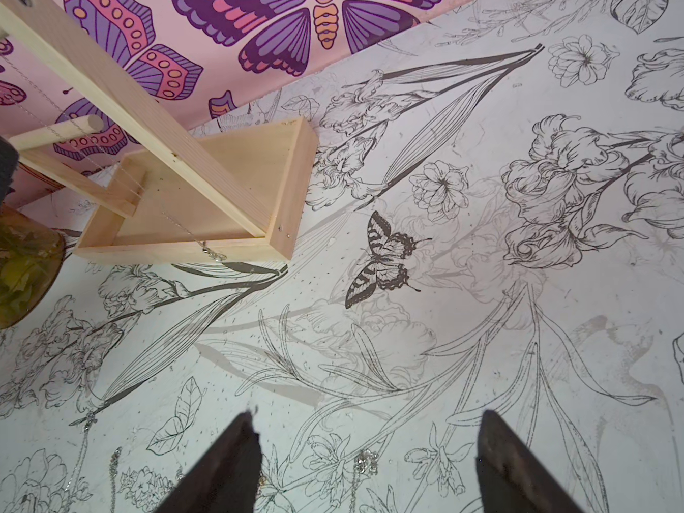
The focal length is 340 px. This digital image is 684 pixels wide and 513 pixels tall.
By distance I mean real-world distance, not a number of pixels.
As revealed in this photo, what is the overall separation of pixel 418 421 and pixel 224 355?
19.1 cm

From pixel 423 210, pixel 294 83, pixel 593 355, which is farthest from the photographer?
pixel 294 83

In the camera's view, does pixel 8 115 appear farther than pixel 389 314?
Yes

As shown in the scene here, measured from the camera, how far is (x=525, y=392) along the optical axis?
0.22m

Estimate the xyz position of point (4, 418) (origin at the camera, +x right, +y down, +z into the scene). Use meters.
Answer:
(-0.389, 0.173, 0.433)

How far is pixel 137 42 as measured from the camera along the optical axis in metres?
0.46

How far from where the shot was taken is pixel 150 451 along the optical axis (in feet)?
1.08

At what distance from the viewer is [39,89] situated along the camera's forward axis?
509 mm

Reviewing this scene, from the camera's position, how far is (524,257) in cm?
25.8

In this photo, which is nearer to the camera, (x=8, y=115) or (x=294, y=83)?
(x=294, y=83)

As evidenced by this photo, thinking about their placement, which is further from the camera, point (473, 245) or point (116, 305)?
point (116, 305)

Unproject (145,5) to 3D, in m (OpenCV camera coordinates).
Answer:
(-0.243, -0.291, 0.427)

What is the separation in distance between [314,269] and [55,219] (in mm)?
507

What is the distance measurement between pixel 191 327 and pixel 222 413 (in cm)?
9.6

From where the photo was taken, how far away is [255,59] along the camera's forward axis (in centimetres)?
48.6

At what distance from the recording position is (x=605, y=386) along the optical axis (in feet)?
0.68

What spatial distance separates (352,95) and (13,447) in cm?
52.9

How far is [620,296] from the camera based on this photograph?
22.1 cm

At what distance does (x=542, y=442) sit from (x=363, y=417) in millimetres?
120

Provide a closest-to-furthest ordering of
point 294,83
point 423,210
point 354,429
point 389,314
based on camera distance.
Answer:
1. point 354,429
2. point 389,314
3. point 423,210
4. point 294,83

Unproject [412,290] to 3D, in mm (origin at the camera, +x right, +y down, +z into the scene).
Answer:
(60, 26, 286)

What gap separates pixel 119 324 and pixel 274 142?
0.27 metres

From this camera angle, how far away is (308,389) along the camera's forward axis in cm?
29.0
